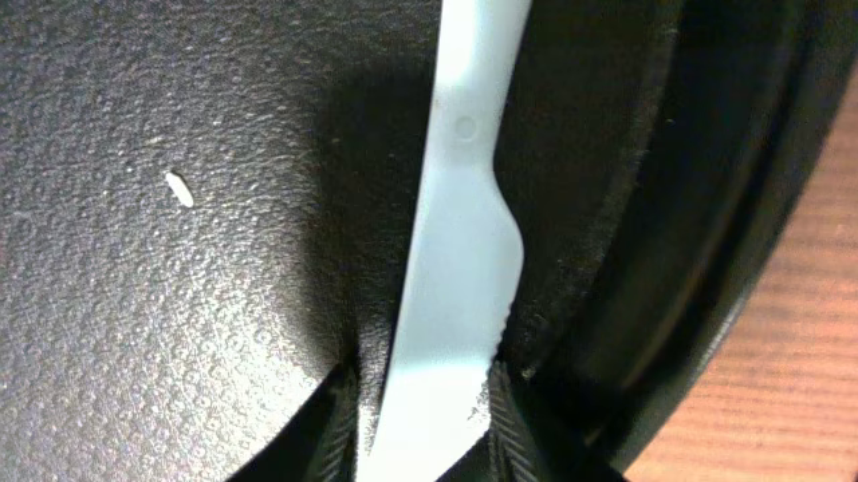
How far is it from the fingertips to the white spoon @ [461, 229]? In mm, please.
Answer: 38 mm
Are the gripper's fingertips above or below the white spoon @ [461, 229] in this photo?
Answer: below
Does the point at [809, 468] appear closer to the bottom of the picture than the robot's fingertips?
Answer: yes
